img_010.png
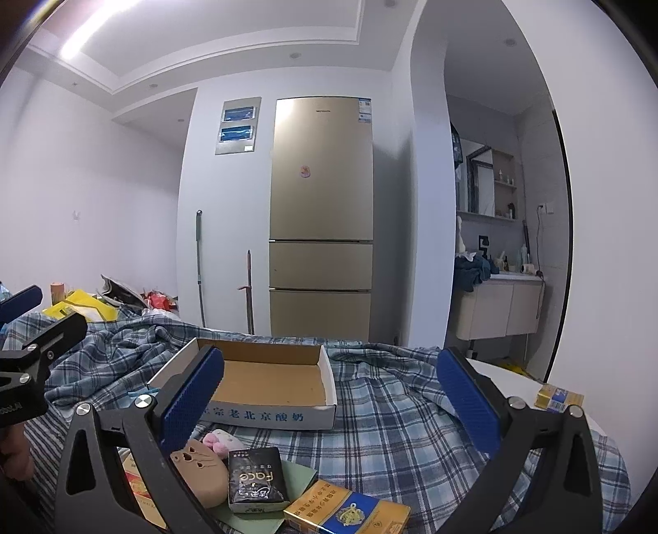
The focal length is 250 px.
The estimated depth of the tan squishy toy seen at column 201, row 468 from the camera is 0.15 metres.
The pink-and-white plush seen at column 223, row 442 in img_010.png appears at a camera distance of 0.20 metres.
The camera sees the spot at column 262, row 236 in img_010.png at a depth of 1.75 metres.
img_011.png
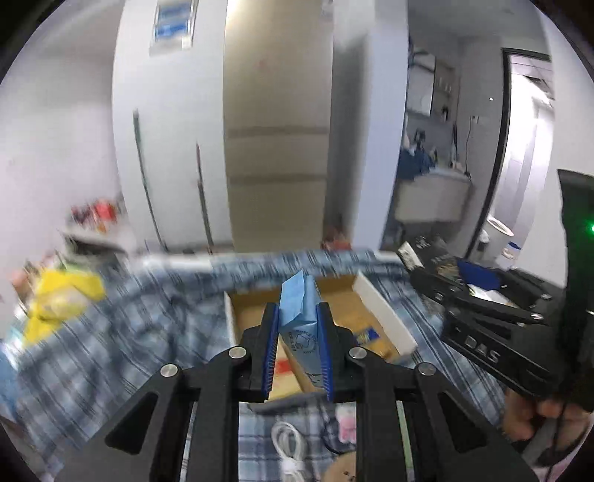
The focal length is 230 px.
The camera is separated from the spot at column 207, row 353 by 0.30 metres.
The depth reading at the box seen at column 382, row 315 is 0.35 metres.
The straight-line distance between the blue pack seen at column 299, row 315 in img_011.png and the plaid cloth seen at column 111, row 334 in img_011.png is 0.35 metres.
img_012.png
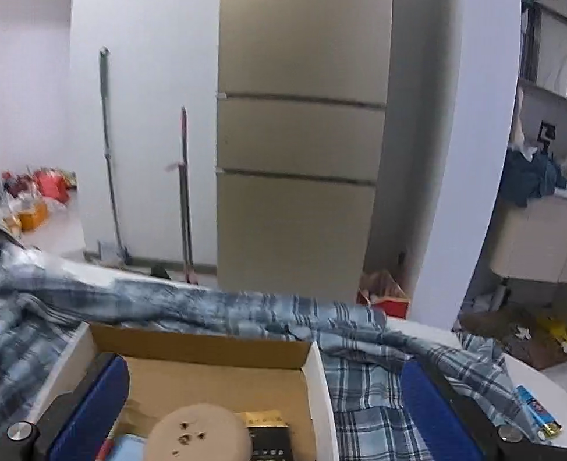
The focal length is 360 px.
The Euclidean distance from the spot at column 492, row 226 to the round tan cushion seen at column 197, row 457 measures 1.45 metres.
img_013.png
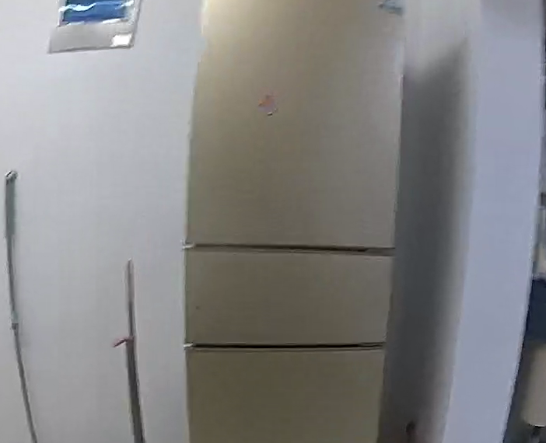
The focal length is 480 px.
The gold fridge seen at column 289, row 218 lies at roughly 1.17 metres from the camera.
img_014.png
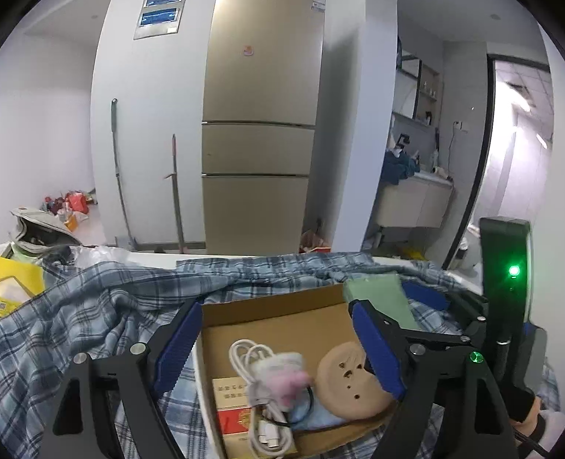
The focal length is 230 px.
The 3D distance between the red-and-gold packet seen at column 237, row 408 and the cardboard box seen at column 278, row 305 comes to 0.14 metres.
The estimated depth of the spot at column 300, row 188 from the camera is 1.12 metres.
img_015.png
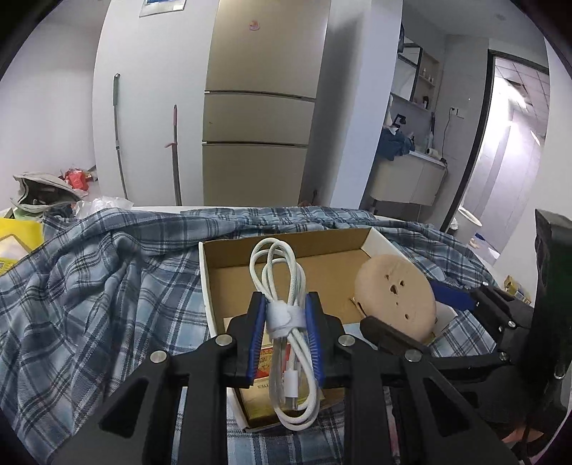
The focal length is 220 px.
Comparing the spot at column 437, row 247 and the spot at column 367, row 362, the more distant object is the spot at column 437, row 247.
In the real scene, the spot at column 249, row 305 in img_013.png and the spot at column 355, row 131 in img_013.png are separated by 0.51 metres, point to point.
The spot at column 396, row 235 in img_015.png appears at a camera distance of 0.35 metres.
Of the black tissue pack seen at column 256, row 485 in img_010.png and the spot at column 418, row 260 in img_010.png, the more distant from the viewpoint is the spot at column 418, row 260 in img_010.png.
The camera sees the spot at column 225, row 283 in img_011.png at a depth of 0.40 metres.
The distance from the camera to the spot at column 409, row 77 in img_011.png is 1.25 metres.
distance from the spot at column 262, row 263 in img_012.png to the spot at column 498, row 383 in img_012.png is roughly 1.02 metres
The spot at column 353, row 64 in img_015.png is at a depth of 0.92 metres.
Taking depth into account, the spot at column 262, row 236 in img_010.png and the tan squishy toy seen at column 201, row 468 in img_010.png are 1.70 metres apart.
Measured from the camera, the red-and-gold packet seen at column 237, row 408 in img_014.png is 0.14 metres away.
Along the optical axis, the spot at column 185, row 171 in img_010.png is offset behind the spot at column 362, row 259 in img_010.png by 0.45 metres.
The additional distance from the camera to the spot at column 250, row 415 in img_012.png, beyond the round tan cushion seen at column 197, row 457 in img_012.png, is 0.08 metres.
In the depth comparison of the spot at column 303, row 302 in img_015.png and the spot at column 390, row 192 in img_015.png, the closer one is the spot at column 303, row 302 in img_015.png.
